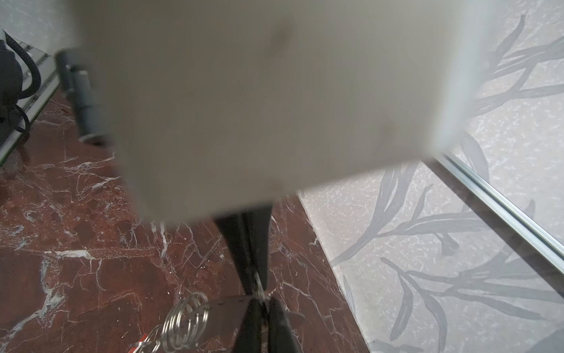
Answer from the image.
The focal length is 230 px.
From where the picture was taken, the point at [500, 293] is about 46.7 centimetres away.
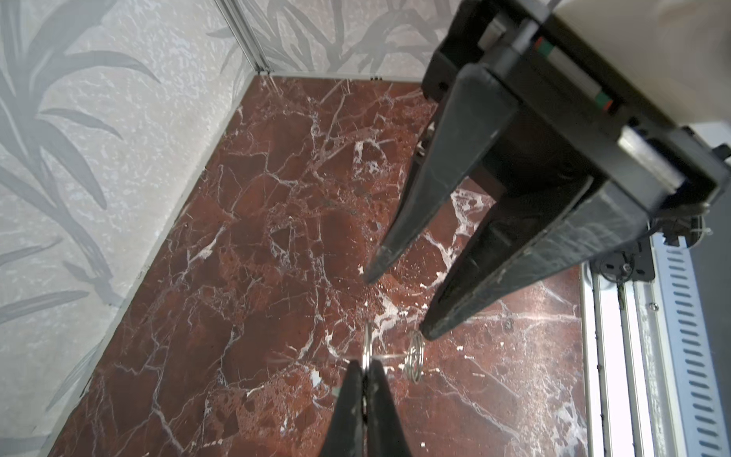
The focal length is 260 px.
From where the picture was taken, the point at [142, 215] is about 51.1 centimetres away.
